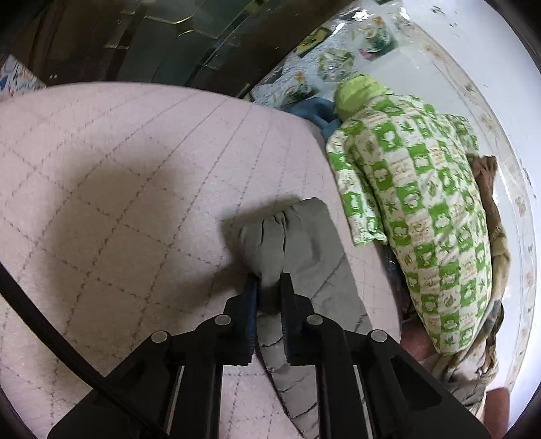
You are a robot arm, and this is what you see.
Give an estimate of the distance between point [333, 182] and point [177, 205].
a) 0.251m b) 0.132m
a
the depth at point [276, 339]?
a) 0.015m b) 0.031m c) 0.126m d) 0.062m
c
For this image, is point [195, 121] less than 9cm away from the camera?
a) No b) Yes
a
